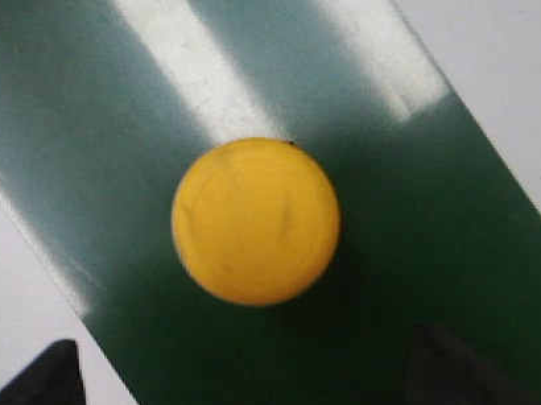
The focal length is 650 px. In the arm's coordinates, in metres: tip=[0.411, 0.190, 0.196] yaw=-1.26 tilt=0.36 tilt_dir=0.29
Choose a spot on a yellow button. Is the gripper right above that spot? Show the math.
Yellow button: pixel (254, 215)
Spot straight below the gripper: (250, 300)
Error right in the picture ≈ 0.000 m
Error up in the picture ≈ 0.030 m
Picture right, in the arm's axes = (cos(yaw), sin(yaw)) = (cos(-1.26), sin(-1.26)) = (0.306, -0.952)
Picture up, in the arm's axes = (-sin(yaw), cos(yaw)) = (0.952, 0.306)
Move = error right * picture right + error up * picture up = 0.000 * (0.306, -0.952) + 0.030 * (0.952, 0.306) = (0.029, 0.009) m
Goal = tip + move = (0.411, 0.190) + (0.029, 0.009) = (0.440, 0.199) m
Length of the move = sqrt(0.029^2 + 0.009^2) = 0.030 m
Lined up (within 0.02 m)? 0.030 >= 0.02, so no
